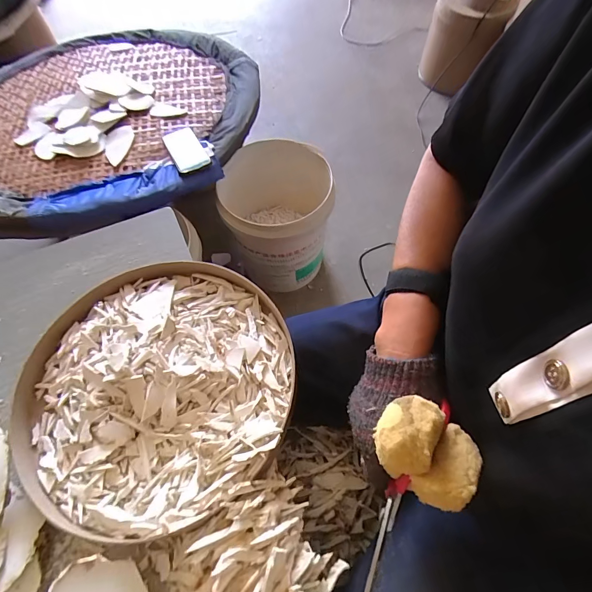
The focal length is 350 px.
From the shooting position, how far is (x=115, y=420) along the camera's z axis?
0.374 m

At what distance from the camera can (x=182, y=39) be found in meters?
1.062

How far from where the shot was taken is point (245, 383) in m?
0.401

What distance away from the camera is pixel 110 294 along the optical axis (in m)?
0.468

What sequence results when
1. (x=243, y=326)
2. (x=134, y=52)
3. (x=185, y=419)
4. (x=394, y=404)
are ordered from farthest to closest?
1. (x=134, y=52)
2. (x=243, y=326)
3. (x=185, y=419)
4. (x=394, y=404)

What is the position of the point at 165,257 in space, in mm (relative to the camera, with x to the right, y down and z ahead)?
(-197, -58, 529)

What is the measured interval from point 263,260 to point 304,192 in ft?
0.920

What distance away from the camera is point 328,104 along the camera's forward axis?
4.556ft

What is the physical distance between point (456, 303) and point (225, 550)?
29.3cm

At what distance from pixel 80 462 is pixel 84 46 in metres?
1.329

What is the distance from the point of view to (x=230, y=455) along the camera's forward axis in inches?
14.01

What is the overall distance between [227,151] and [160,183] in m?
0.171

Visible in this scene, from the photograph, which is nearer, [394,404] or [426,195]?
[394,404]

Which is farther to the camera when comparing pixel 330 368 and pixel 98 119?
pixel 98 119

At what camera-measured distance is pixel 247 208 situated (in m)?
1.032

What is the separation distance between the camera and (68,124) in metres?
0.891

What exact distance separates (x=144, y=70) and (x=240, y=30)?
0.675 metres

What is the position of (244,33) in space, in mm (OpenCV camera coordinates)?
(-222, -1129, 1508)

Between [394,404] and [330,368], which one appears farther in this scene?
[330,368]

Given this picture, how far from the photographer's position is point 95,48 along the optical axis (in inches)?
44.69

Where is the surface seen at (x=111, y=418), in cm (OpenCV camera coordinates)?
(-19.9, 13.1, 37.7)

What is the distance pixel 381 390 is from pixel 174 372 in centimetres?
22.4

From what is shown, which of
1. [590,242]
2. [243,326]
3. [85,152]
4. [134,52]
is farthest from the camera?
[134,52]
